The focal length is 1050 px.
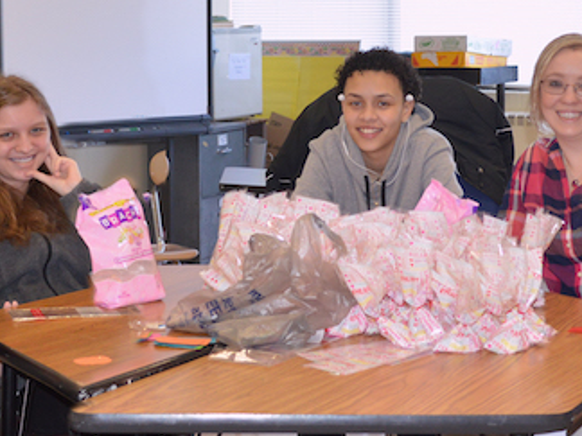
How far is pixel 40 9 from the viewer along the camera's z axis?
4354mm

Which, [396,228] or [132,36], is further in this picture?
[132,36]

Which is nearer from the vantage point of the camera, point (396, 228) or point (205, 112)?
point (396, 228)

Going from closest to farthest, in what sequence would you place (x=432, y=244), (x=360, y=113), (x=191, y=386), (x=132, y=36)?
(x=191, y=386)
(x=432, y=244)
(x=360, y=113)
(x=132, y=36)

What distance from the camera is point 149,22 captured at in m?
4.90

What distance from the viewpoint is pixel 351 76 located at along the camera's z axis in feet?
8.77

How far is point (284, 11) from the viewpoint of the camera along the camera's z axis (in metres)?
6.46

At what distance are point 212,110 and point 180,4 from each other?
546 mm

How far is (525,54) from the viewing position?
5826 millimetres

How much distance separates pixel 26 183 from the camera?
2473 millimetres

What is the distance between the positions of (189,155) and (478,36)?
187 cm

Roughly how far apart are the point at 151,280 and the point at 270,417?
761 millimetres

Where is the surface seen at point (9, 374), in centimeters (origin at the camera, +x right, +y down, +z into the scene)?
(-56, 31, 206)

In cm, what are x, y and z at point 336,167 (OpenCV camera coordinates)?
(12, -13, 271)

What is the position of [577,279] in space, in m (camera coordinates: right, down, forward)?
(0.62, 0.13, 2.29)

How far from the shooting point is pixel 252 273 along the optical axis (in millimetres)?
1863

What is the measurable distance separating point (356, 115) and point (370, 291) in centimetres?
93

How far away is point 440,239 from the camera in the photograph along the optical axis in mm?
1936

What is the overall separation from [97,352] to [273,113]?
4.01 meters

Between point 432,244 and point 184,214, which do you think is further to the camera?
point 184,214

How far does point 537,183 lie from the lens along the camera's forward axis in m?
2.41

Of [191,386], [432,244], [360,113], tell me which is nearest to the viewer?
[191,386]

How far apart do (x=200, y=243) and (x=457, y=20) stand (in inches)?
82.3
